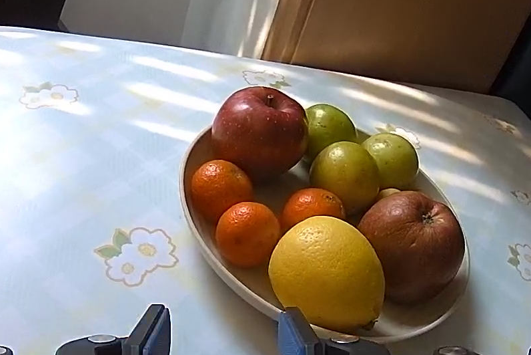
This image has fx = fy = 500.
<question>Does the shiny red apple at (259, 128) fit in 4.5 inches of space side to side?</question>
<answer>Yes</answer>
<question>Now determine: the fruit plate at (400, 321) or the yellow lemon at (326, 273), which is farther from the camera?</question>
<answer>The fruit plate</answer>
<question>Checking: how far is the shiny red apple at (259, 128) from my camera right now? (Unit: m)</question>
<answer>0.295 metres</answer>
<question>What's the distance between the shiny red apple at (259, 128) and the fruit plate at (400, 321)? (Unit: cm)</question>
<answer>14.2 centimetres</answer>
